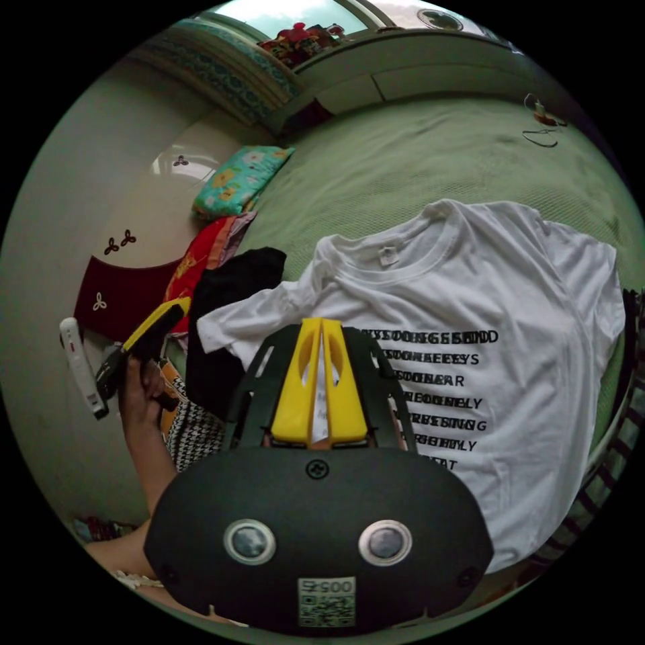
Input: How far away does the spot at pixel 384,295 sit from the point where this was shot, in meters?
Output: 0.259 meters.
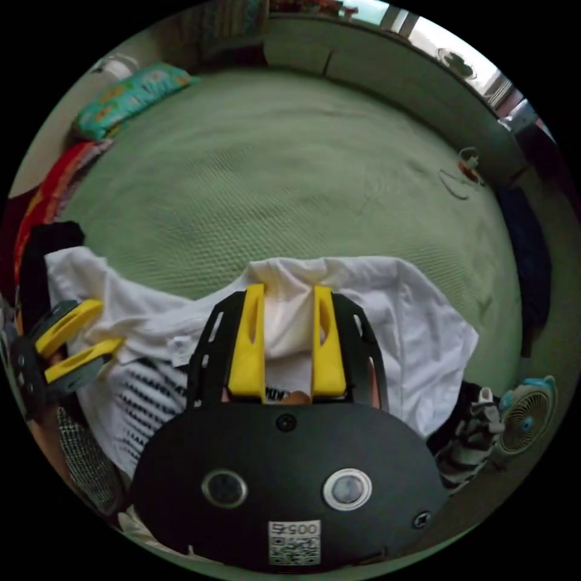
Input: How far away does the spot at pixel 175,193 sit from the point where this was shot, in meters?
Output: 0.182 meters.
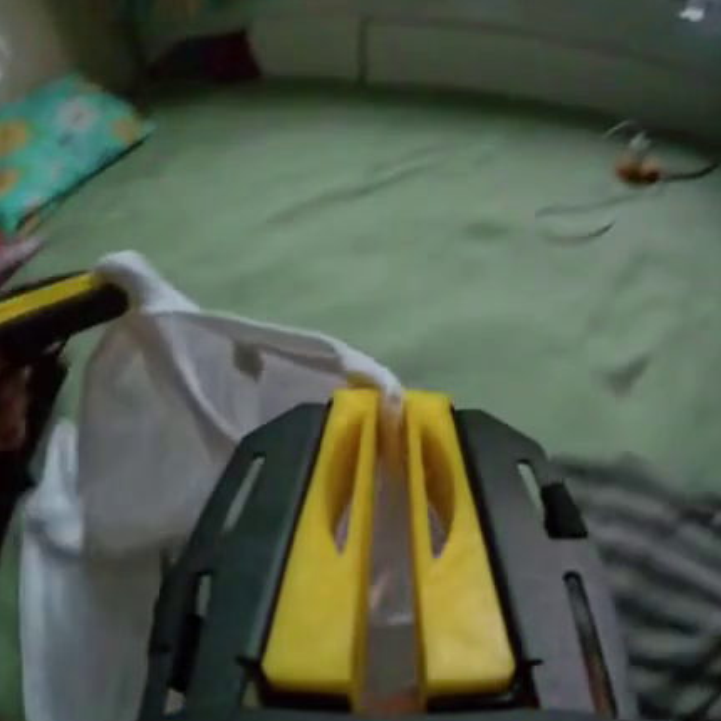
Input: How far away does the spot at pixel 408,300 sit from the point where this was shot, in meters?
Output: 0.677 meters.
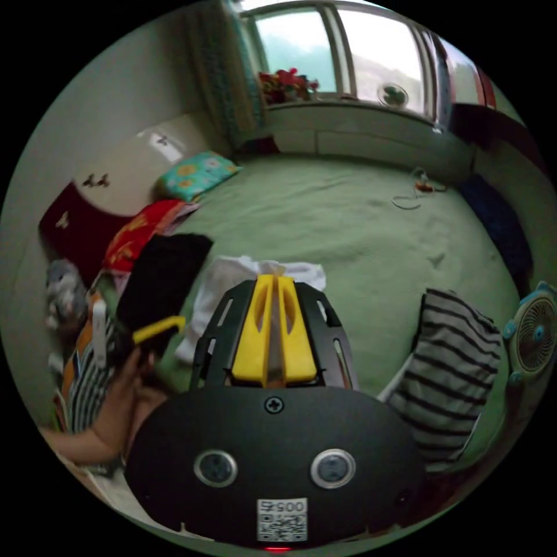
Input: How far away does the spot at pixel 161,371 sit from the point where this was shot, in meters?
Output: 0.364 meters.
